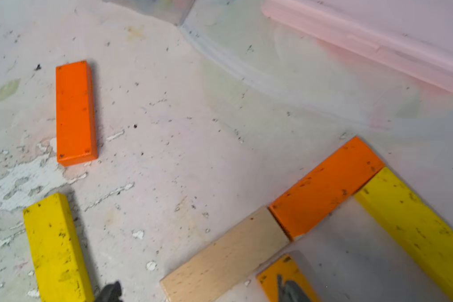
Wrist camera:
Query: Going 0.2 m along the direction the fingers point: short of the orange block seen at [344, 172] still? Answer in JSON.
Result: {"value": false}
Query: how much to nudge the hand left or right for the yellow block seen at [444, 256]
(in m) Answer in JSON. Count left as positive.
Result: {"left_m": -0.166}
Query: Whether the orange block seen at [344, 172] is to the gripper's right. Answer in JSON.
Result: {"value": true}
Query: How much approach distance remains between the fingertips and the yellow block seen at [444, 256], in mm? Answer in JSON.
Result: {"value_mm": 80}
